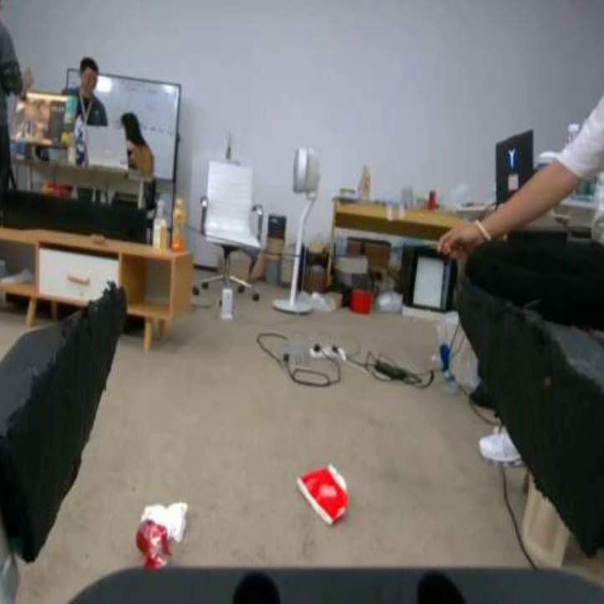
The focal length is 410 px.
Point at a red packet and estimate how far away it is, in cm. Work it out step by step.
Location: (324, 487)
Endpoints: (312, 472), (343, 513)
Span in the image = sqrt((343 - 312)**2 + (513 - 472)**2) = 51 px
Actual span ~ 13.9 cm
Depth = focal length * actual span / span in the image = 410 * 13.9 / 51 = 111.7 cm
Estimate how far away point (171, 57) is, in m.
5.021
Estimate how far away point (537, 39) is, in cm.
443.9
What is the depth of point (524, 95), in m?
4.518
